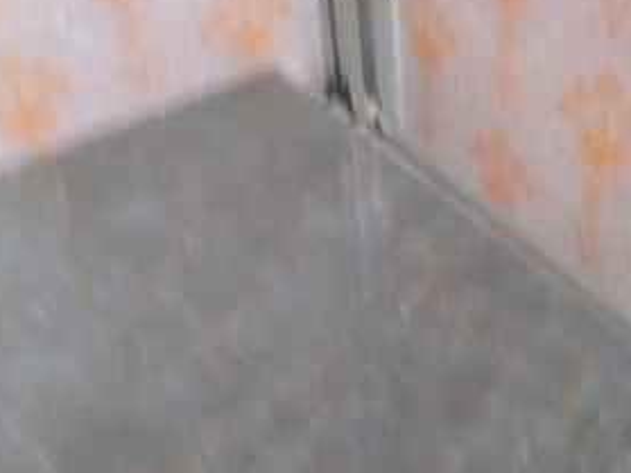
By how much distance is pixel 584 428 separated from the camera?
320mm

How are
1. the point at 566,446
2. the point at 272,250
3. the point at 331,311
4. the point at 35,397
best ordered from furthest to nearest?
1. the point at 272,250
2. the point at 331,311
3. the point at 35,397
4. the point at 566,446

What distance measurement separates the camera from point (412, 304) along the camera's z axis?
38.2cm

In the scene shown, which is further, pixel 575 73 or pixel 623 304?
pixel 623 304

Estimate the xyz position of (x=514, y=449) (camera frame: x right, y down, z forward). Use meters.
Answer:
(0.071, 0.077, 0.315)

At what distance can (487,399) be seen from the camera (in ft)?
1.099

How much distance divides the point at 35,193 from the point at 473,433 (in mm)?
284

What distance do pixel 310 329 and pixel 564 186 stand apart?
0.518 feet

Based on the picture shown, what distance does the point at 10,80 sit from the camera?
49.2 cm

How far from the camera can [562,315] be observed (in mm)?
367

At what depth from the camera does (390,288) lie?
15.42 inches

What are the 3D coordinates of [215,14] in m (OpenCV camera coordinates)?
(-0.060, -0.131, 0.536)

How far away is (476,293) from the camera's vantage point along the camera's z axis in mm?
383

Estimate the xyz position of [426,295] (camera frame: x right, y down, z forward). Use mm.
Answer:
(48, 26, 385)

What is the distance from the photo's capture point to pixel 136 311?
0.396 meters

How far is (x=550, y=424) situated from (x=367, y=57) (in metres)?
0.301

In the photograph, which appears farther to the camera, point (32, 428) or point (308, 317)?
point (308, 317)

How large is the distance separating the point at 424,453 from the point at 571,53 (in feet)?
0.650

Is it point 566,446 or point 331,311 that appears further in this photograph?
point 331,311

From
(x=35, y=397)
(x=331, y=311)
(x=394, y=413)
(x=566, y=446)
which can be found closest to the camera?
(x=566, y=446)

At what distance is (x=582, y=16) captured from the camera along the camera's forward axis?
1.284 feet

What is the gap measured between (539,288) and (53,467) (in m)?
0.213

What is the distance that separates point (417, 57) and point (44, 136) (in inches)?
8.86
